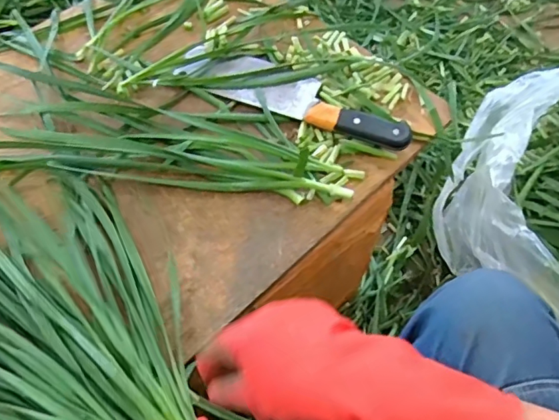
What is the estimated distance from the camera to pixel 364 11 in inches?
44.12

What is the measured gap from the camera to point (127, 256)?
0.455 meters

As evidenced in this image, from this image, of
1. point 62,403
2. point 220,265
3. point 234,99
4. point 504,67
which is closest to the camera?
point 62,403

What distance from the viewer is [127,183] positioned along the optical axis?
0.503 meters

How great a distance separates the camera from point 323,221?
0.486m

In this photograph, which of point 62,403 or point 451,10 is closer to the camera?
point 62,403

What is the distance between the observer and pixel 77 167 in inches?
19.85

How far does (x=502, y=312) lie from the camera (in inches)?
14.60

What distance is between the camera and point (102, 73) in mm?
577

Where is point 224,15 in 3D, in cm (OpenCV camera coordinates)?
(-6.9, -24.5, 63.1)

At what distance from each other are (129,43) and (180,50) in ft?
0.229

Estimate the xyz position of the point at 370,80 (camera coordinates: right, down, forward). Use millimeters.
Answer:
(105, -148, 573)

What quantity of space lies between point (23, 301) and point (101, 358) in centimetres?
9.8

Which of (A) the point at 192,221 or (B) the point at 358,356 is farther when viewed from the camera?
(A) the point at 192,221

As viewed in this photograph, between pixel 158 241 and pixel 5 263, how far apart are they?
0.431 ft

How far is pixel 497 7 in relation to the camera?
1.136m

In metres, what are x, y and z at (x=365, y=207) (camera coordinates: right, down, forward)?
(0.087, -0.002, 0.508)

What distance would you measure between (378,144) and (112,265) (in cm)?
28.2

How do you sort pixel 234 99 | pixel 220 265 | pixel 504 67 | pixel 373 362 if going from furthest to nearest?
pixel 504 67 > pixel 234 99 > pixel 220 265 > pixel 373 362

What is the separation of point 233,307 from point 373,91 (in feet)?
0.935

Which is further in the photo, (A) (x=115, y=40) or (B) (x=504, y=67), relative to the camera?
(B) (x=504, y=67)

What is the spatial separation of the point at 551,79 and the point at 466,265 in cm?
27.6

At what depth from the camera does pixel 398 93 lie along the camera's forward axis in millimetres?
561
